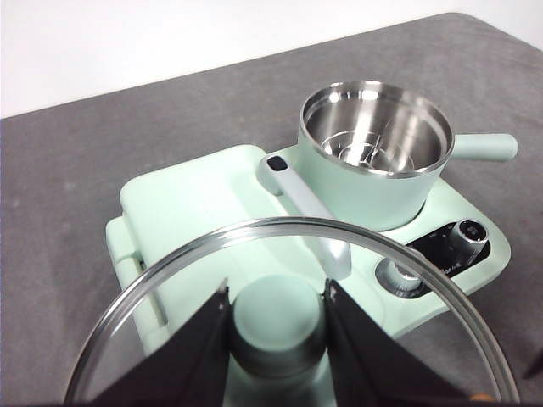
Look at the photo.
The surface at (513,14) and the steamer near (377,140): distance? 38.1 in
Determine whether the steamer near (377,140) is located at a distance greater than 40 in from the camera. No
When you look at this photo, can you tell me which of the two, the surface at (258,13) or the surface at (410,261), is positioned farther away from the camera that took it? The surface at (258,13)
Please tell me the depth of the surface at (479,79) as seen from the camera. 29.2 in
